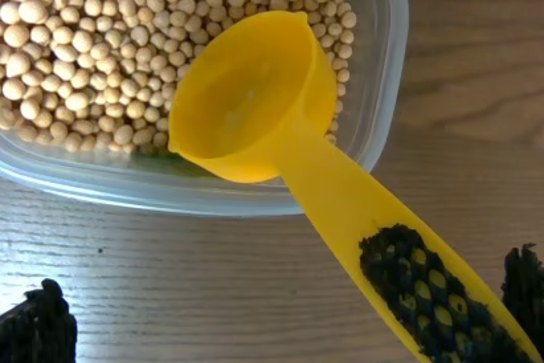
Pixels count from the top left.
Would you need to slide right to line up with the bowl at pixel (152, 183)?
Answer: no
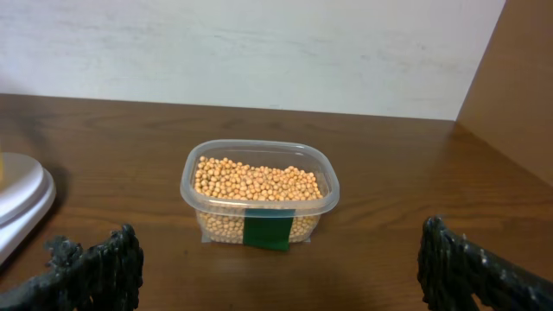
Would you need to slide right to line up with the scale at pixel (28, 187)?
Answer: no
